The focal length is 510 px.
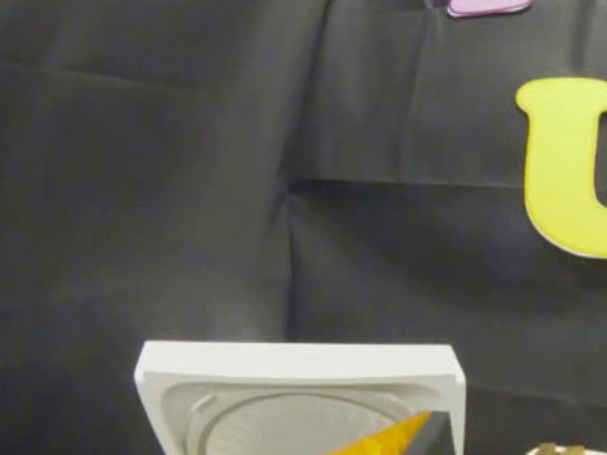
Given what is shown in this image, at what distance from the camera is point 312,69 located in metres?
1.119

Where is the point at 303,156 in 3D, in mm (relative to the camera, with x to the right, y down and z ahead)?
(-4, -173, 1103)

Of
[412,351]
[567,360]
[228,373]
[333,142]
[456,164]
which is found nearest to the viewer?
[228,373]

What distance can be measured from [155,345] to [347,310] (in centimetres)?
68.5

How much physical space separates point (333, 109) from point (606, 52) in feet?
1.894

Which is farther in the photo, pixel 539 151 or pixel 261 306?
pixel 261 306

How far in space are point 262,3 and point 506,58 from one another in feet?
1.832

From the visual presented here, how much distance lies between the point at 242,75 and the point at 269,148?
0.598 feet

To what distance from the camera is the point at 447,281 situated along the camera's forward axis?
0.843m

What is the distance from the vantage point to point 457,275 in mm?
828

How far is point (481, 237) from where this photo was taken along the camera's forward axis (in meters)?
0.796

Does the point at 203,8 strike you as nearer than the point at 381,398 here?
No

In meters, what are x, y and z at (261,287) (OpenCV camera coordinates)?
(-0.096, 0.140, 1.061)

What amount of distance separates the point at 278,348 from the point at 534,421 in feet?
1.990

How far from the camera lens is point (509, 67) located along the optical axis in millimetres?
788

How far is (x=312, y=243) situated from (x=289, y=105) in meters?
0.342

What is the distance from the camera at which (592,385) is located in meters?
0.661

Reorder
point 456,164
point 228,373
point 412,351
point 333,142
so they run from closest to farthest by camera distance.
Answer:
point 228,373 → point 412,351 → point 456,164 → point 333,142

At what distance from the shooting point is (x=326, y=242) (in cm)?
103.8

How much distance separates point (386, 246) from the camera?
93.6 centimetres

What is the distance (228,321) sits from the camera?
1011 mm

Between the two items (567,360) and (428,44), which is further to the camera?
(428,44)

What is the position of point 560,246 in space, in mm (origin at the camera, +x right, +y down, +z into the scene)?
(393, 38, 691)
